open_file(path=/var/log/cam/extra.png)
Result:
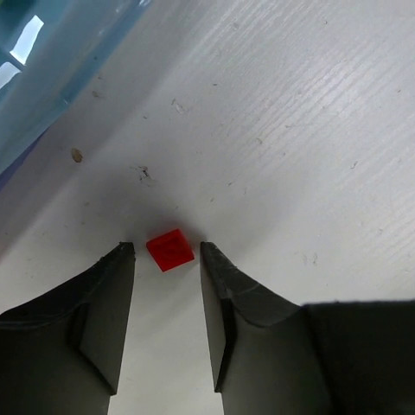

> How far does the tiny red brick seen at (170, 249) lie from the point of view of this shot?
5.8 in
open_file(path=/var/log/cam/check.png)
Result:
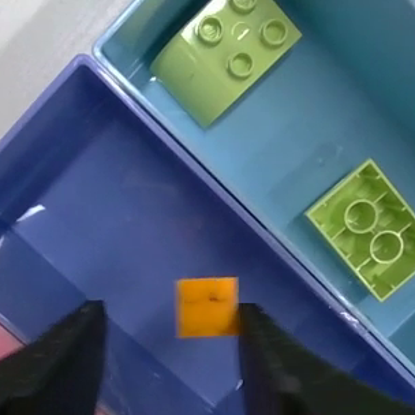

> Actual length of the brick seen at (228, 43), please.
1.9 in
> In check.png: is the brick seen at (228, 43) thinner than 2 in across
Yes
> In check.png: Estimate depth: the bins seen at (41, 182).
8.4 in
